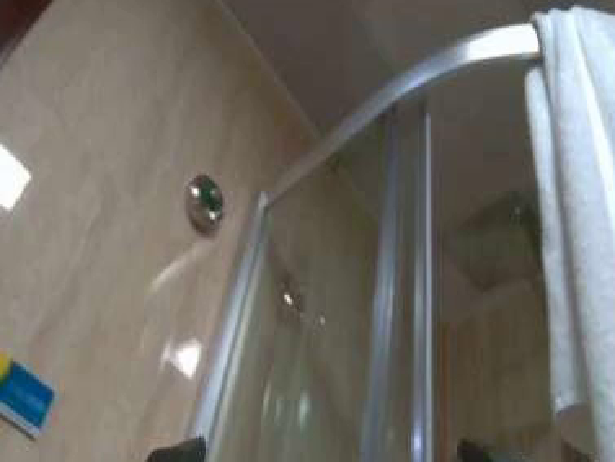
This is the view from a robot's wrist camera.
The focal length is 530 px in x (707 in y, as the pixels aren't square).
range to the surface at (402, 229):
83 centimeters
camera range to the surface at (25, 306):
77 centimeters
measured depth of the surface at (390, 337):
71 centimeters
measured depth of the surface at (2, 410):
70 centimeters
